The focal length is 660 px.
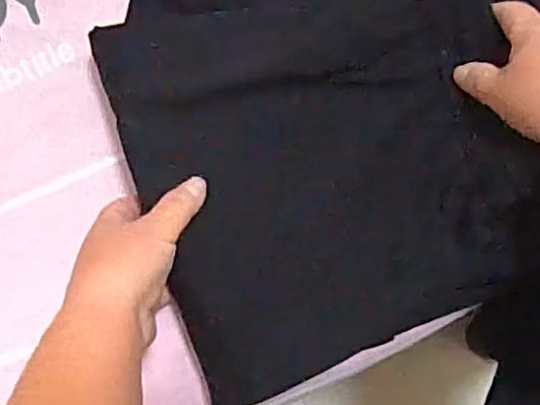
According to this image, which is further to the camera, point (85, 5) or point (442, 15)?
point (85, 5)

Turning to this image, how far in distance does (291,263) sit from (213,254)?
2.14 inches

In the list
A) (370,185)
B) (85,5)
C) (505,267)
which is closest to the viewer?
(505,267)

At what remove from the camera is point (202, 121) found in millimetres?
464

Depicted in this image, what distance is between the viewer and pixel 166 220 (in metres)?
0.404

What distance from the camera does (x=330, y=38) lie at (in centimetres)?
45.9

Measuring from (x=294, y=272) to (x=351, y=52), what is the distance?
0.158 m

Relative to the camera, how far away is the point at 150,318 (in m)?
0.385

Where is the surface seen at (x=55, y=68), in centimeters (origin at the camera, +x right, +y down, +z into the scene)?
(-16.1, -10.1, 51.3)

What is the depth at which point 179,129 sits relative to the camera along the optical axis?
0.463 metres

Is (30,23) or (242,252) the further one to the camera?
(30,23)

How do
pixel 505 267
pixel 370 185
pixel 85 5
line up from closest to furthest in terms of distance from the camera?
pixel 505 267
pixel 370 185
pixel 85 5

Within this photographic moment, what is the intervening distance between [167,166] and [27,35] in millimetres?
162

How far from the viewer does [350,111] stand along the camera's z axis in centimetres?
45.5

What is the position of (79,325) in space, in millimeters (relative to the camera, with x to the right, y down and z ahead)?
(-97, 63, 347)

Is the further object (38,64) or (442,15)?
(38,64)

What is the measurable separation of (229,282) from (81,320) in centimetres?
13.1

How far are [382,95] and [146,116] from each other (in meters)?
0.164

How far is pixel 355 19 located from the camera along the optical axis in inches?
17.87

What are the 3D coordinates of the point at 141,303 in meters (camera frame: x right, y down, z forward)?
(-0.071, 0.056, 0.376)

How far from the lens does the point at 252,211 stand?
46.5 centimetres

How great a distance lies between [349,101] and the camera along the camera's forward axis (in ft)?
1.492

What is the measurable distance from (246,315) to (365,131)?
151mm
